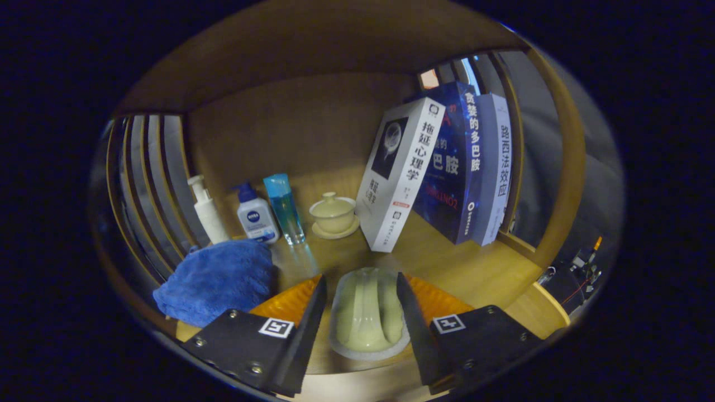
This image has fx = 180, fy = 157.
The estimated depth of the white book at (399,173) from the camera is 8.7 inches.
The estimated depth of the white pump bottle at (208,211) from the camera is 9.6 inches.
The estimated depth of the bunched blue towel at (218,279) from the camera is 5.8 inches.
The estimated depth of the wooden tabletop at (447,262) from the camera is 8.7 inches.
The estimated depth of the blue pump cap at (247,194) from the camera is 10.7 inches.
The estimated depth of the saucer at (335,236) from the camera is 11.8 inches.
Of the two, the surface at (218,277) and the surface at (479,194), the farther is the surface at (479,194).
Compared with the surface at (503,171), the surface at (215,221) is farther from the lens by 3.0 inches.
